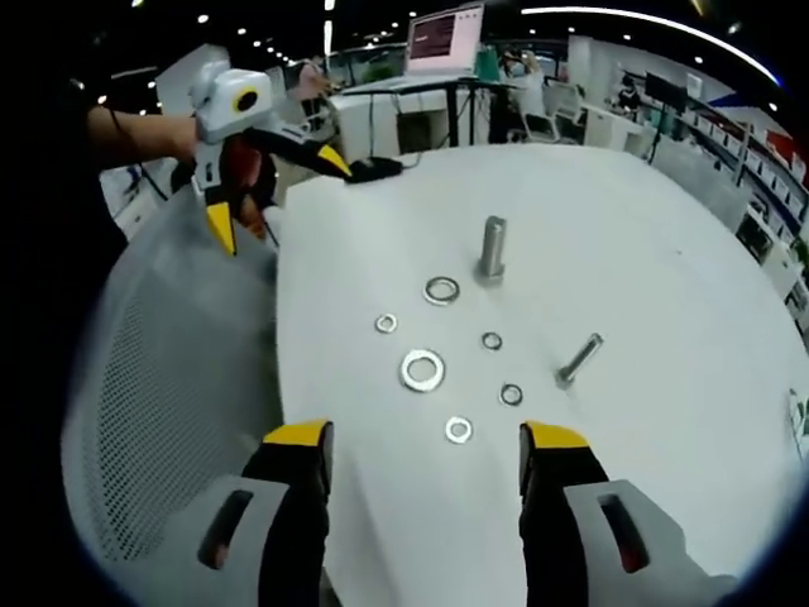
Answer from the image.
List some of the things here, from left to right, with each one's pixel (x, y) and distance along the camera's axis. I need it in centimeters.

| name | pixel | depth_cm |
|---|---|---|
| silver metal washer | [387, 323] | 23.6 |
| silver metal washer | [430, 385] | 19.5 |
| silver metal washer | [435, 283] | 26.1 |
| silver metal washer | [455, 421] | 17.5 |
| silver metal washer | [491, 340] | 21.5 |
| silver metal bolt | [491, 267] | 24.0 |
| silver metal washer | [511, 395] | 18.3 |
| silver metal bolt | [565, 376] | 18.0 |

